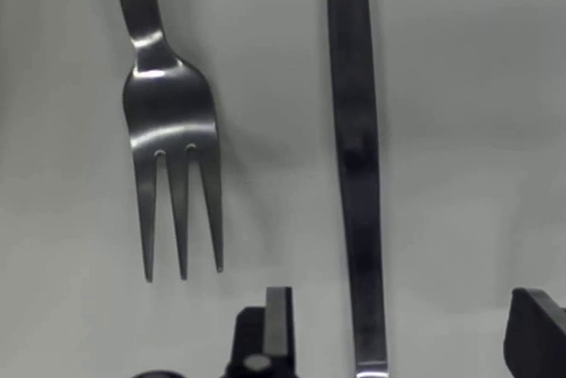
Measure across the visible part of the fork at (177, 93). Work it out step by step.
Real span ≈ 2.4 cm
Endpoints: (123, 100), (211, 89)
Span in the image = √((211 - 123)² + (100 - 89)²) = 89 px
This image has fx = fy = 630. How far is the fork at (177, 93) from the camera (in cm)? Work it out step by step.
Distance = focal length · real span / span in the image = 630 · 2.4 / 89 = 17.0 cm
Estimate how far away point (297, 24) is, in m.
0.17
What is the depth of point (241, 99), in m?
0.17
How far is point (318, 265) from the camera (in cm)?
18.1
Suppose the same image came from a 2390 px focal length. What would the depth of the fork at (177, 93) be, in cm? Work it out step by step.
Distance = focal length · real span / span in the image = 2390 · 2.4 / 89 = 64.4 cm
